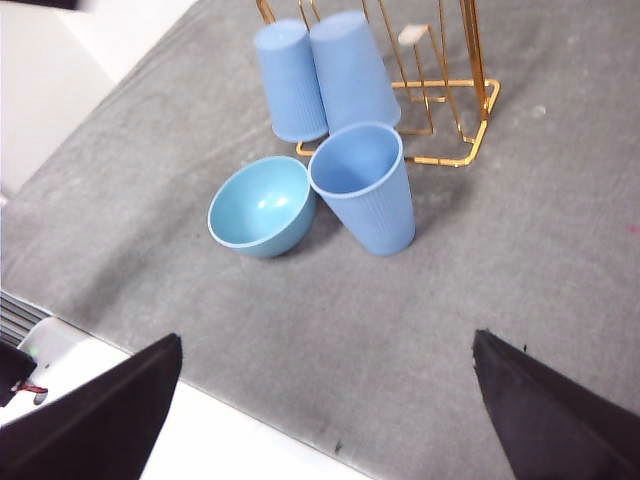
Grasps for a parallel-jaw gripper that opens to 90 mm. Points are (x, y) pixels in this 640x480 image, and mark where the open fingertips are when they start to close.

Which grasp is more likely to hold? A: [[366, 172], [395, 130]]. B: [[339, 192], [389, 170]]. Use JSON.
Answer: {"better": "A", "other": "misses"}

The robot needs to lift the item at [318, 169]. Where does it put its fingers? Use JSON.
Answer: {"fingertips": [[318, 203], [411, 158]]}

